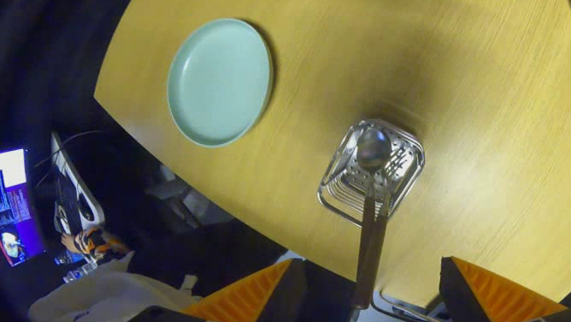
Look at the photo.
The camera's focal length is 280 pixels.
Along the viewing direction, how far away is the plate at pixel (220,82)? 404 millimeters
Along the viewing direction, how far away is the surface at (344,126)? 334 millimeters
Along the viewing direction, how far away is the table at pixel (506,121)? 243 millimeters
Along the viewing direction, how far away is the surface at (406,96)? 293 millimeters
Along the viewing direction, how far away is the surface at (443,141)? 281 millimeters
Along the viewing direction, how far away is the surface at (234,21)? 356 millimeters
